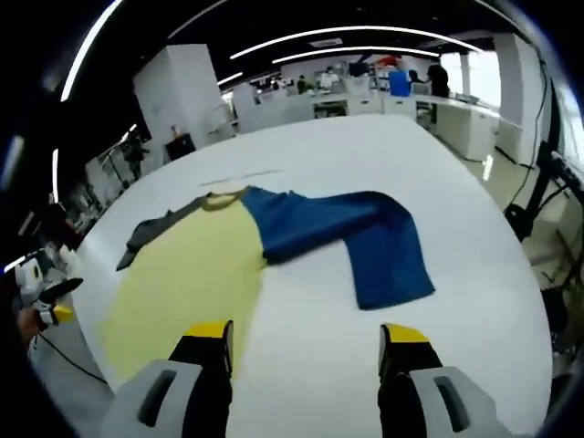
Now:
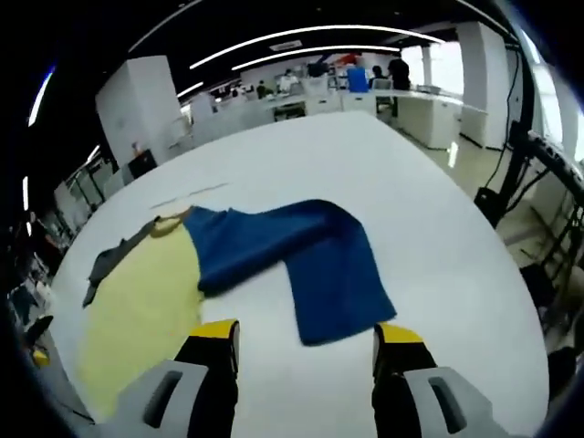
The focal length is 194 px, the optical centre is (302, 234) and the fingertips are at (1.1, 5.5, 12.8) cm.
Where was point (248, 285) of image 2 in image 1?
[309, 257]
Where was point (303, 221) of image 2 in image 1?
[360, 208]
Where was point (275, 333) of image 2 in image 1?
[334, 298]
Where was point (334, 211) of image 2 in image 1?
[388, 202]
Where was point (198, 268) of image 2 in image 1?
[259, 240]
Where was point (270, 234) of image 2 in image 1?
[331, 216]
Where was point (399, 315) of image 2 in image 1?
[437, 292]
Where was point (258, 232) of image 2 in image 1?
[319, 213]
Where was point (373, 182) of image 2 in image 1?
[418, 183]
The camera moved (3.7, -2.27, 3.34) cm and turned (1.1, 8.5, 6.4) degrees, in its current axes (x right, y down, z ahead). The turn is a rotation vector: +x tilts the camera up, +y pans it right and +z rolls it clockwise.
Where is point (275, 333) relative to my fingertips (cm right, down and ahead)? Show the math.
Same point in image 1: (334, 298)
Lens distortion: too large to triangulate
Depth ≈ 15.8 cm
Right of the camera ≈ -2.4 cm
Down from the camera ≈ 8.9 cm
From the fingertips = (right, down, depth) - fingertips = (-2.4, 8.9, 15.8) - (1.1, 5.5, 12.8) = (-3.5, 3.4, 3.0) cm
Would the fingertips close on that exact spot? no
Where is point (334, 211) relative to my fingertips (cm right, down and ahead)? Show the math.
Same point in image 1: (388, 202)
Lens distortion: too large to triangulate
Depth ≈ 23.2 cm
Right of the camera = (x - centre x) · depth / focal length = (334 - 302) · 23.2 / 194 = 3.8 cm
Down from the camera = (y - centre y) · depth / focal length = (211 - 234) · 23.2 / 194 = -2.8 cm
From the fingertips = (right, down, depth) - fingertips = (3.8, -2.8, 23.2) - (1.1, 5.5, 12.8) = (2.7, -8.3, 10.4) cm
Would the fingertips close on that exact spot? no
